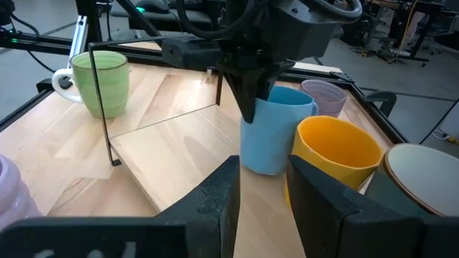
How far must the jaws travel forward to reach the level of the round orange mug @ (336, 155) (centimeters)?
About 16.8 centimetres
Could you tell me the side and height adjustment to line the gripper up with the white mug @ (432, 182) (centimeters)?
Right by 13.9 centimetres; down by 5.7 centimetres
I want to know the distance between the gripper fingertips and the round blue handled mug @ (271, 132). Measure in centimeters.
About 18.4 centimetres
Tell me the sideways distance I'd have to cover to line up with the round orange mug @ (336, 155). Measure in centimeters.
Right by 10.1 centimetres
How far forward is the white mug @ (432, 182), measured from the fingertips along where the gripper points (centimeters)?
About 6.9 centimetres
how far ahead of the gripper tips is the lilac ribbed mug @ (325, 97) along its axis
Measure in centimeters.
About 34.9 centimetres
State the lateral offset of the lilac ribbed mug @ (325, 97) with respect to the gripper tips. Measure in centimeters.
Right by 14.0 centimetres
